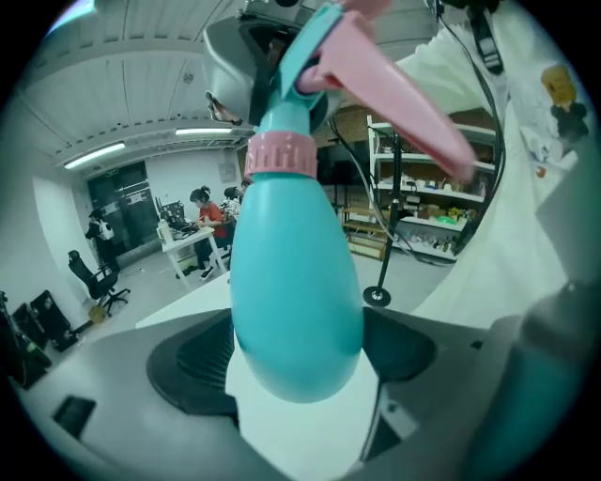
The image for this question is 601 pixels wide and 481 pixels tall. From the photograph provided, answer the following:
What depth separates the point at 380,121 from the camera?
1547 mm

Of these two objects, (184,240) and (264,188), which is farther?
(184,240)

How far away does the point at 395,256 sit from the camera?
1.993 metres

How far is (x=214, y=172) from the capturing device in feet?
13.354

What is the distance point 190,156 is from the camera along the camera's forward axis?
131.32 inches

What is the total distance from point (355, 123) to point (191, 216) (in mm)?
4884

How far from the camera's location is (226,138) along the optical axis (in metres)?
3.307

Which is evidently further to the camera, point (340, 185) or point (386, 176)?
point (340, 185)

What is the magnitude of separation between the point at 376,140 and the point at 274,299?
8.345ft

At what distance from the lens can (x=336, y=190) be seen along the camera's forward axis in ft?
8.653

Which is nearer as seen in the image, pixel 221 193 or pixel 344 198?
pixel 344 198

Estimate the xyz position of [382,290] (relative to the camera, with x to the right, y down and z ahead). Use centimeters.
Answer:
(92.0, 54.5, 138.1)

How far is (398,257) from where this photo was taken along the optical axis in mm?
1935

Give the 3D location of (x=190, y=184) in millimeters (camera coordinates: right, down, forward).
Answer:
(-3333, -1742, 3559)

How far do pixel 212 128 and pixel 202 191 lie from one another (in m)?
1.907

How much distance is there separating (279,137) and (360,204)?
2925 millimetres

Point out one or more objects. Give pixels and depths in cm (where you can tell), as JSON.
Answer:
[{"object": "pink trigger", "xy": [404, 94]}, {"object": "pink collar", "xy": [282, 155], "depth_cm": 5.0}, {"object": "bottle", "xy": [296, 282], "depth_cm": 4.7}]

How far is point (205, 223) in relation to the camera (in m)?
1.671
